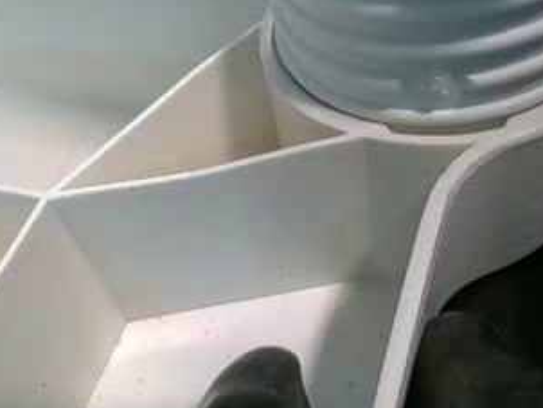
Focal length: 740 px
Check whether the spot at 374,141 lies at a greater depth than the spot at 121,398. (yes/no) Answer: no
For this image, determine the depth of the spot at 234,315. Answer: It's roughly 137 millimeters from the lens.
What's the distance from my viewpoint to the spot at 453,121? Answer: It's about 102 millimeters away.
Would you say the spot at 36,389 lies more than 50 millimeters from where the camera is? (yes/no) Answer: yes
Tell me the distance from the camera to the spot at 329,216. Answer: I'd estimate 121 millimeters.
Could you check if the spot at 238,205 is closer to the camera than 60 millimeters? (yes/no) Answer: no
